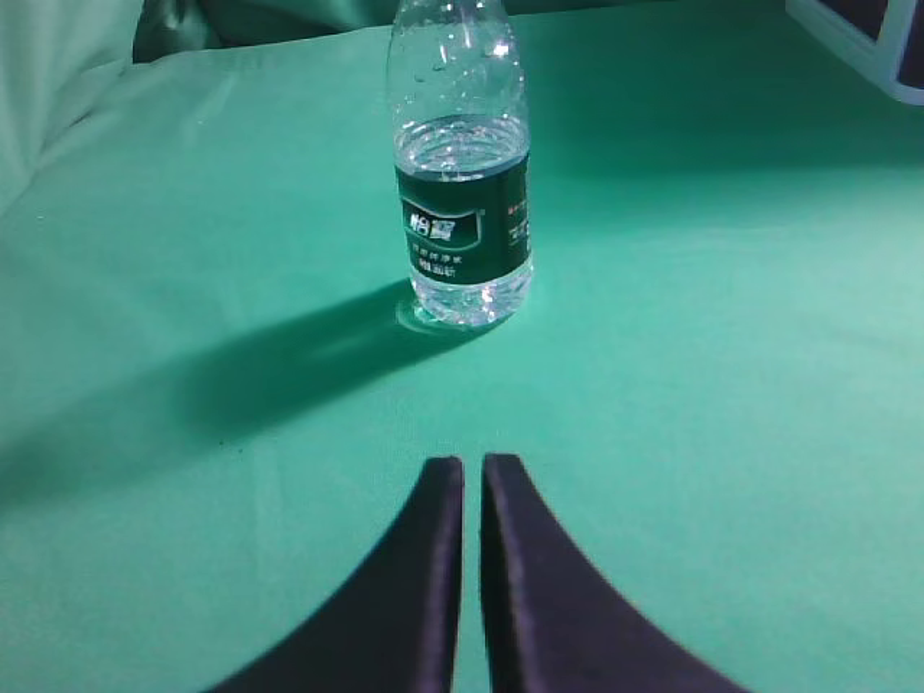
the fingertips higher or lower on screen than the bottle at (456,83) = lower
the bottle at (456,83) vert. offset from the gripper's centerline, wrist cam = 6.1 centimeters up
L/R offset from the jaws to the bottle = 0.5 centimeters left
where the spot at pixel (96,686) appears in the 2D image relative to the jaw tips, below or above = below
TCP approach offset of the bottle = 19.0 centimeters
